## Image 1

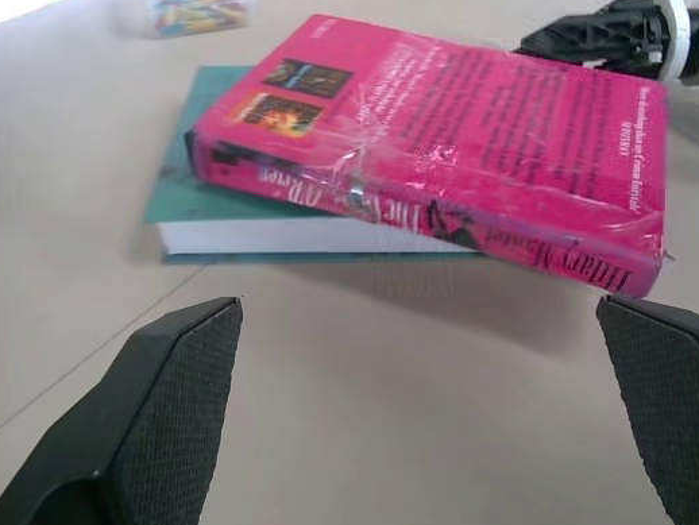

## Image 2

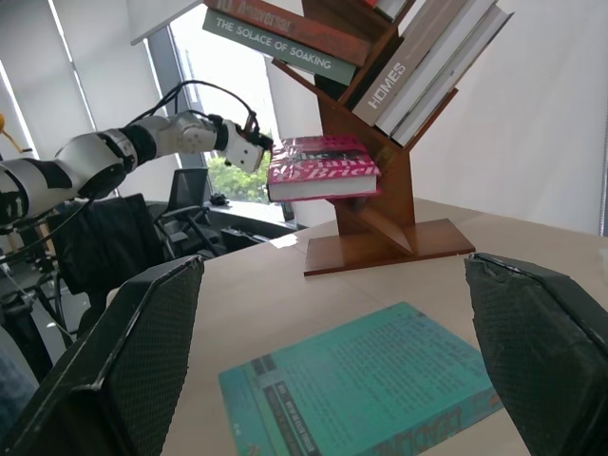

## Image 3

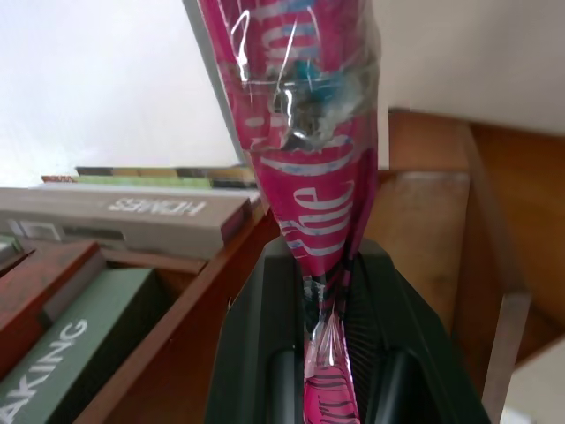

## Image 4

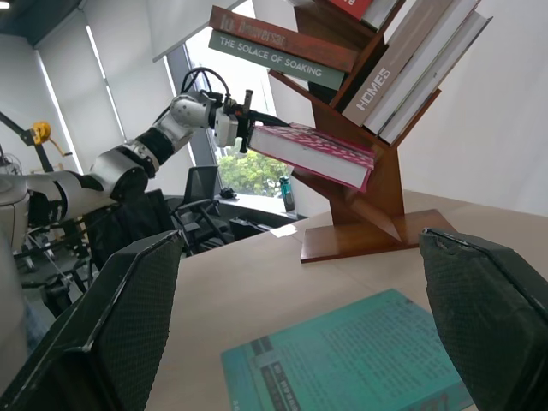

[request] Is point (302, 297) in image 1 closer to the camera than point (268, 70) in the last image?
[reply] yes
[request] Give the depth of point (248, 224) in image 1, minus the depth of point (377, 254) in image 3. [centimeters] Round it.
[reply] 19 cm
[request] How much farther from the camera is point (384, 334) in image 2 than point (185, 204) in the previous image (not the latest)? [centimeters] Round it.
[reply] 18 cm
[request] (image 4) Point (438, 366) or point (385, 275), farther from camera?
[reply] point (385, 275)
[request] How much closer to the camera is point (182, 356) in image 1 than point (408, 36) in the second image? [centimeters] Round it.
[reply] 44 cm
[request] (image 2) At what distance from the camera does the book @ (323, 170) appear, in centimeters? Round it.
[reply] ~53 cm
